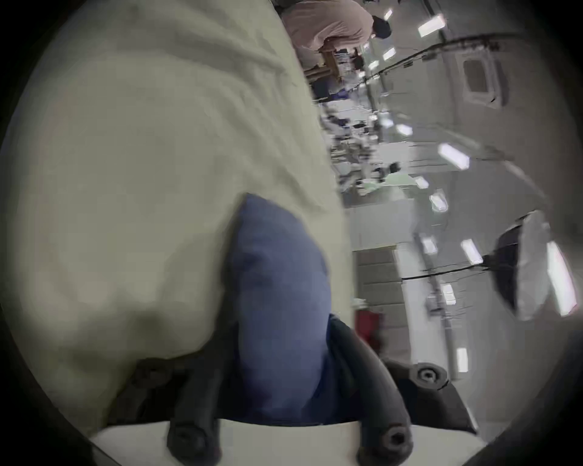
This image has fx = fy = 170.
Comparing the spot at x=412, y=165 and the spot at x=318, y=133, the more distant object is the spot at x=412, y=165.
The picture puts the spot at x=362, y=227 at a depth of 333.5 cm.
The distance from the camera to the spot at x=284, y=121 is 18.9 cm.
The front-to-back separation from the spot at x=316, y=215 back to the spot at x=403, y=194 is 271.2 cm.
